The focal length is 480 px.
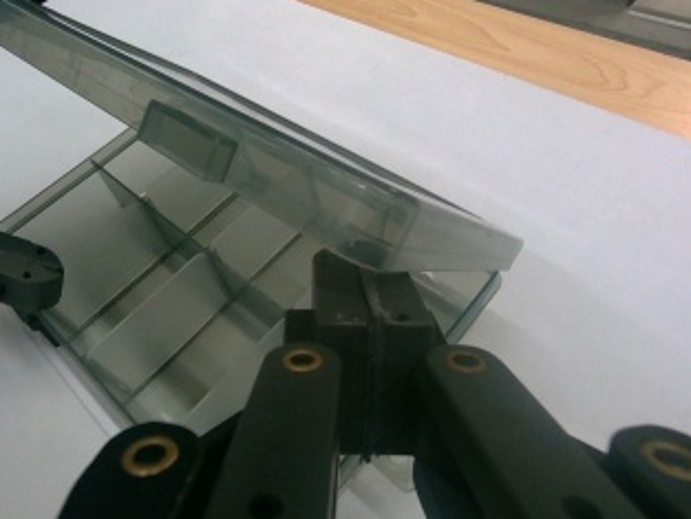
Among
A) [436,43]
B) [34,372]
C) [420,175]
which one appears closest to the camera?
[34,372]

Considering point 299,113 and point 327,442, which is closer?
point 327,442

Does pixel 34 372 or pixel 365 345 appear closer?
pixel 365 345

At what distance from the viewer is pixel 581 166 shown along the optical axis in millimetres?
264

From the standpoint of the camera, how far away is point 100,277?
0.728 ft

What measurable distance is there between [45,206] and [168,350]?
0.099m

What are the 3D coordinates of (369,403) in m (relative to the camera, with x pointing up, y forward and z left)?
(-0.024, 0.080, -0.004)

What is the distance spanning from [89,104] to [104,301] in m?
0.178

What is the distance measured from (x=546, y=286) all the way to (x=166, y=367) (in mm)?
177

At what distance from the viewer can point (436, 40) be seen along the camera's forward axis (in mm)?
373

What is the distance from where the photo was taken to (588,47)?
1.156 feet

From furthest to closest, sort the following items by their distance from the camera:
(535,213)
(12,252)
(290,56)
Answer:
(290,56)
(535,213)
(12,252)

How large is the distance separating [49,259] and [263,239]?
9.1cm

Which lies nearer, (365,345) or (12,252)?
(365,345)

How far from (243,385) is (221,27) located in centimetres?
31.1

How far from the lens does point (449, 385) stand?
0.068 m

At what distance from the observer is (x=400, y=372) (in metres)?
0.079

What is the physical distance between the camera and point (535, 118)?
288mm

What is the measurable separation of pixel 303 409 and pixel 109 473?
2.4cm

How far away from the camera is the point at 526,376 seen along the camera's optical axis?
20.3 centimetres

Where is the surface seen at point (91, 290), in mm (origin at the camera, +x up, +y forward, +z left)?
(-15, 221, 122)

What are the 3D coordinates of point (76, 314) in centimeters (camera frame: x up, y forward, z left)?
(-2.7, 22.1, 13.0)

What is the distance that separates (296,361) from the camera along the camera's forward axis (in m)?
0.073
